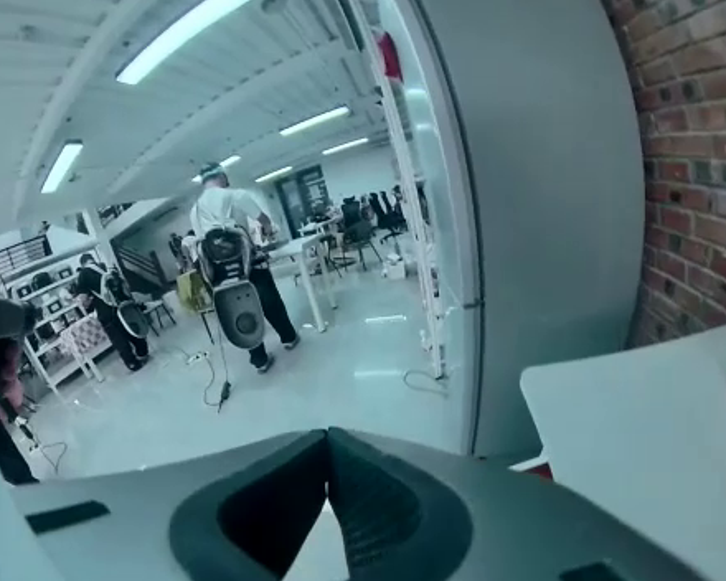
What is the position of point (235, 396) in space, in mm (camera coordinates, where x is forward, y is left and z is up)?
(1516, 895, -754)

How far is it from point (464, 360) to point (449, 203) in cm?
42.3

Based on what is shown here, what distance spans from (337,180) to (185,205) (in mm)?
2846

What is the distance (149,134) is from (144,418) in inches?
141.41

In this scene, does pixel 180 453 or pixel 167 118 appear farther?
pixel 167 118

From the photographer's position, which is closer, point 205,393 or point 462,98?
point 462,98

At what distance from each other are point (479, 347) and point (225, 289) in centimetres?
154.4

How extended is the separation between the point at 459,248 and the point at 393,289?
2157 millimetres

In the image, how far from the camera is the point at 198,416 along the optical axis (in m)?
1.35

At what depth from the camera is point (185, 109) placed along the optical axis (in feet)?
7.73

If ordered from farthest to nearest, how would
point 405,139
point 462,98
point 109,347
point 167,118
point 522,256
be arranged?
point 109,347, point 167,118, point 405,139, point 522,256, point 462,98

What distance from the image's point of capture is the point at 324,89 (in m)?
3.08

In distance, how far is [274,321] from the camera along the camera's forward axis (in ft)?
6.22

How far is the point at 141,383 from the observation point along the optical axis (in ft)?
6.22

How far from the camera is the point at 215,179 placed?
1.51m

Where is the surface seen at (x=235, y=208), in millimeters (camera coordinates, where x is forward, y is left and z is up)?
(1528, 856, 575)

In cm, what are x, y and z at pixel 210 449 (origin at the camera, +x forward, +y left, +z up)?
(109.3, 85.6, -91.5)

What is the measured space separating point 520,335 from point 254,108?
157.61 inches

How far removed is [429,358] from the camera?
1.50 meters

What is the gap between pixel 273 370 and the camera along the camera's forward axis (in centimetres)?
174.1

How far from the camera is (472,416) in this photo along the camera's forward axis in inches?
29.45

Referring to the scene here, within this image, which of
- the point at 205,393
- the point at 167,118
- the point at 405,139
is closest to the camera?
the point at 405,139

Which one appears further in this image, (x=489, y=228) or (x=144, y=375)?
(x=144, y=375)
